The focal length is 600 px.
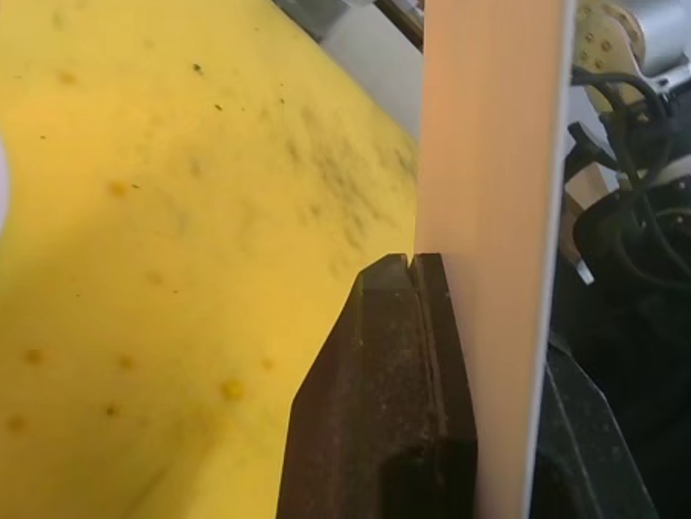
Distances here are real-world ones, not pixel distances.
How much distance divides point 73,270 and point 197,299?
41 millimetres

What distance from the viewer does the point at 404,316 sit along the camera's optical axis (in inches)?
2.77

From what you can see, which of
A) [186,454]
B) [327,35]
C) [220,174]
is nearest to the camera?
[186,454]

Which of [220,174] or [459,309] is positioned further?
[220,174]

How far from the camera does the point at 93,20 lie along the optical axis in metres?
0.252

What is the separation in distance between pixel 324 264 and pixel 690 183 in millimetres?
234

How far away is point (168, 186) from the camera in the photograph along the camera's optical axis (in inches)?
8.99

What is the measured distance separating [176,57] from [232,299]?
13.0 cm

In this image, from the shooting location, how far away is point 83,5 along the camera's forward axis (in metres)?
0.253

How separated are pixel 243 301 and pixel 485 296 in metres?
0.169

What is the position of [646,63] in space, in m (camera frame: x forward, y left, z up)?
(0.325, -0.171, 0.111)

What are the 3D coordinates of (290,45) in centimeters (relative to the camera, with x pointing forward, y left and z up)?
(37.4, 3.4, 13.6)

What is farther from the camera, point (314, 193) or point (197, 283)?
point (314, 193)

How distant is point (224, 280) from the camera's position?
0.221 meters

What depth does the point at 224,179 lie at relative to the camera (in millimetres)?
253

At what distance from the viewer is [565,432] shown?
0.062 metres

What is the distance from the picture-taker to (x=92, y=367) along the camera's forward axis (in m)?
0.169
